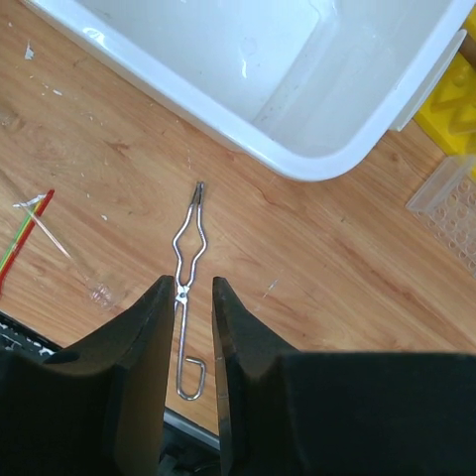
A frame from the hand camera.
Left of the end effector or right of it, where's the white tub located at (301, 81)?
Pretty sure it's right.
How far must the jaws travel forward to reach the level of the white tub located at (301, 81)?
Around 11.4 in forward.
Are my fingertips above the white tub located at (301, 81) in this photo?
No.
